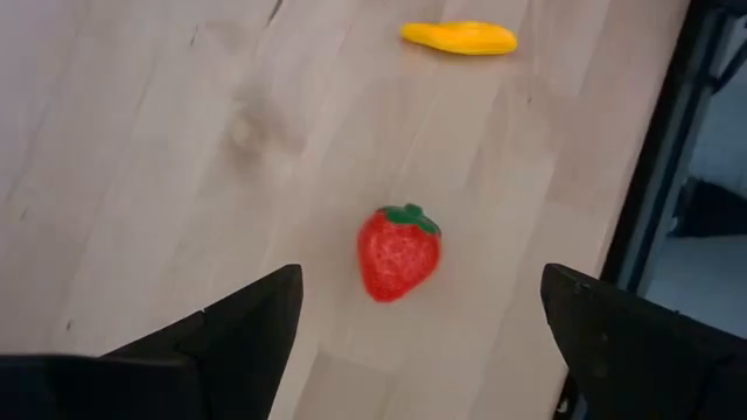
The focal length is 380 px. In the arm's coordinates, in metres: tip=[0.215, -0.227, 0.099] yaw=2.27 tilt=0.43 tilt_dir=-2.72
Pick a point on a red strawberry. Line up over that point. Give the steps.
Red strawberry: at (400, 235)
Going straight down, the gripper lands at: (382, 265)
Error right in the image ≈ 0.008 m
Error up in the image ≈ 0.014 m
Image right, in the arm's axes = (cos(yaw), sin(yaw)) = (cos(2.27), sin(2.27)) = (-0.644, 0.765)
Image up, in the arm's axes = (-sin(yaw), cos(yaw)) = (-0.765, -0.644)
Move = error right * image right + error up * image up = 0.008 * (-0.644, 0.765) + 0.014 * (-0.765, -0.644) = (-0.016, -0.003) m
New position = tip + move = (0.215, -0.227) + (-0.016, -0.003) = (0.199, -0.230) m
Length of the move = sqrt((-0.016)^2 + (-0.003)^2) = 0.016 m
Already lined up (within 0.02 m)? 0.016 < 0.02, so yes
